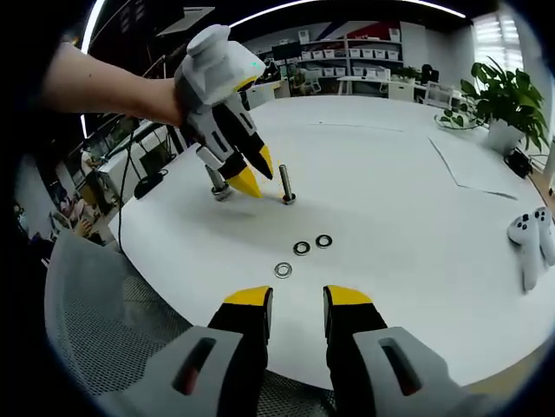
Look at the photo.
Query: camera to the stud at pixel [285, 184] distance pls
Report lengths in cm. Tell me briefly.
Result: Maybe 25.8cm.
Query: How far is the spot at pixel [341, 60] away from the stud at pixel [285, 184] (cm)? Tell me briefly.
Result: I get 433.7cm.
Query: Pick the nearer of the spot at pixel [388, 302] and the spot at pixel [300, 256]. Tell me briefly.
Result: the spot at pixel [388, 302]
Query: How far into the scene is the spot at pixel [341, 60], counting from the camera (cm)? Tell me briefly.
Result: Roughly 289.6cm.
